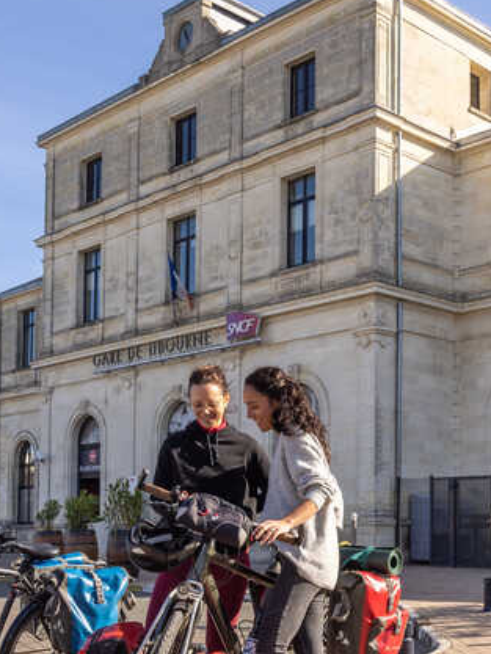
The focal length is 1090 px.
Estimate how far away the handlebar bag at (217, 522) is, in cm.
463.7
